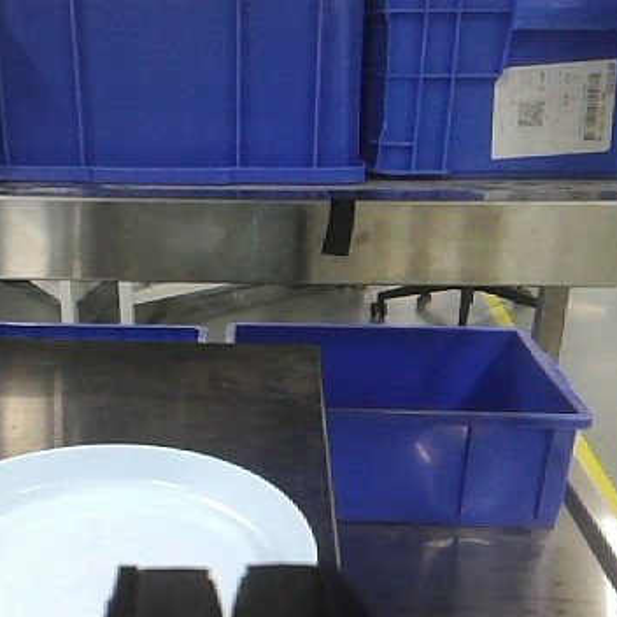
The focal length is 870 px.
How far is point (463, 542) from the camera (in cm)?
112.2
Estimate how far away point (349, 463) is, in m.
1.130
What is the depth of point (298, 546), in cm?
36.1
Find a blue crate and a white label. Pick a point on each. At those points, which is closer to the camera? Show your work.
Blue crate: at (454, 421), depth ≈ 109.1 cm
White label: at (556, 109), depth ≈ 73.1 cm
Compare the depths: 73.1 < 109.1
Closer to the camera: white label
